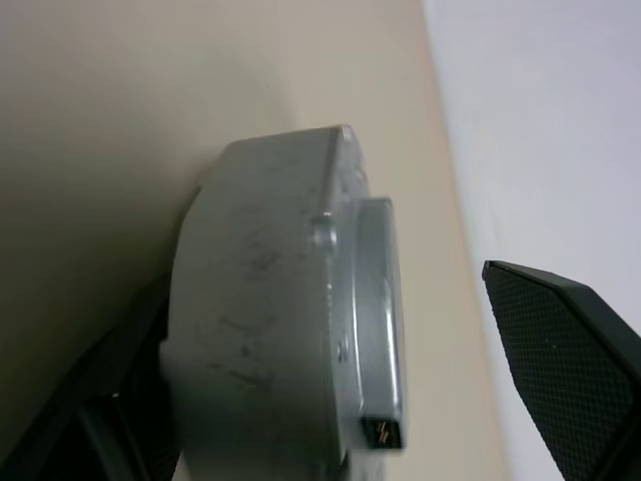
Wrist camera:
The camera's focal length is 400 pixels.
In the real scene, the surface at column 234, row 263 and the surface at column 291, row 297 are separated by 1.1 cm, point to point.
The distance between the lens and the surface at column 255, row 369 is 6.0 cm.
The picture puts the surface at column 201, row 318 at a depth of 6.2 cm.
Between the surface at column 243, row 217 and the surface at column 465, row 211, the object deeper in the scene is the surface at column 465, row 211.
